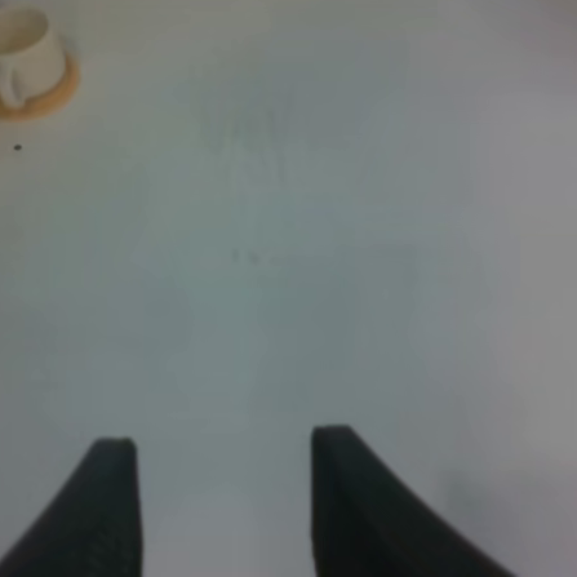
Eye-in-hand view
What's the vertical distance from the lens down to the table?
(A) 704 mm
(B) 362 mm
(B)

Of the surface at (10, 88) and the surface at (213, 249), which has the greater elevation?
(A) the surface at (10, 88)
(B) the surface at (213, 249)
(A)

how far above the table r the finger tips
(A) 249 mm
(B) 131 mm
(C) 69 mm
(A)

